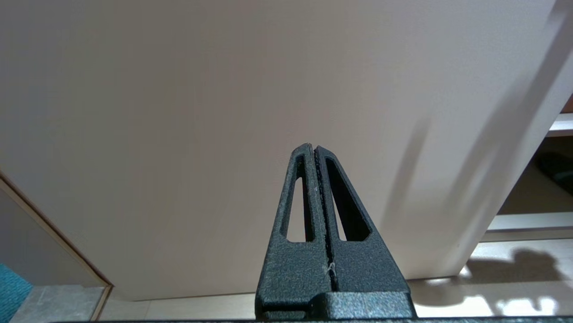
[request] Under 260 mm from the camera, point (132, 153)?
[reply] nope
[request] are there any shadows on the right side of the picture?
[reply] yes, there are soft shadows on the pale panel and darker ones down by the bottom right.
[request] I want to know how far the bare door panel at (224, 112) is from the camera. [millimeters]
[reply] 444 mm
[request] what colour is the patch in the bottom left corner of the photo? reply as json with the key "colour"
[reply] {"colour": "teal"}
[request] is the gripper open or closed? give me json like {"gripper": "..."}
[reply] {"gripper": "closed"}
[request] Which is at less depth: point (106, 251) or point (514, 21)?
[reply] point (514, 21)
